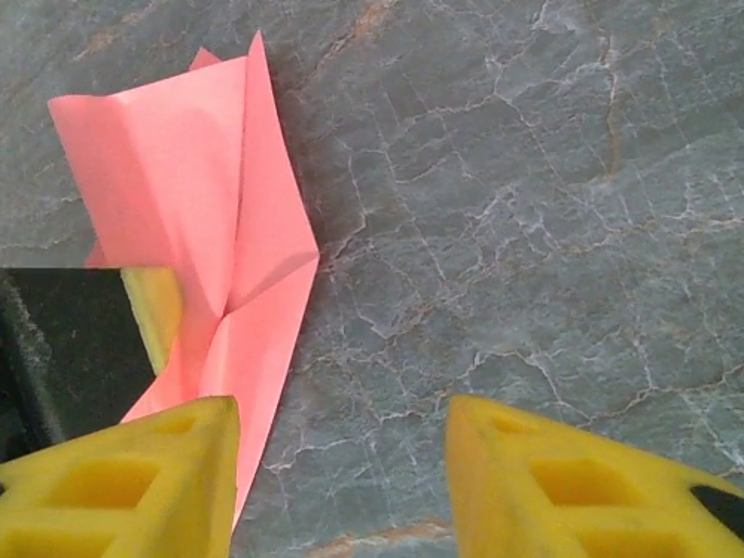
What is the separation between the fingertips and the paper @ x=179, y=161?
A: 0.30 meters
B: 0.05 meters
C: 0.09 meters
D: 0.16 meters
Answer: D
